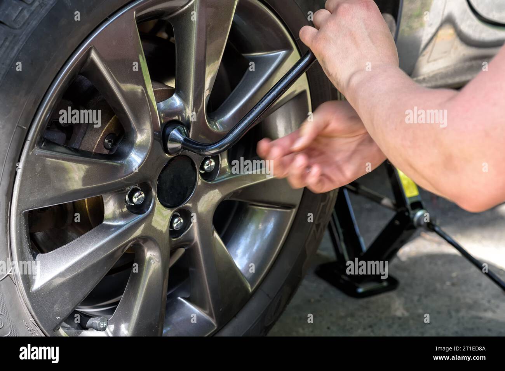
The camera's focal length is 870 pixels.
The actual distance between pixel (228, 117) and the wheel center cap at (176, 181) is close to 11.7 cm.
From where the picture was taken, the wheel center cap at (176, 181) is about 106.6 cm away.
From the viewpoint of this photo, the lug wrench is 99.5 cm away.
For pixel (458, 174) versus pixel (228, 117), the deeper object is pixel (228, 117).
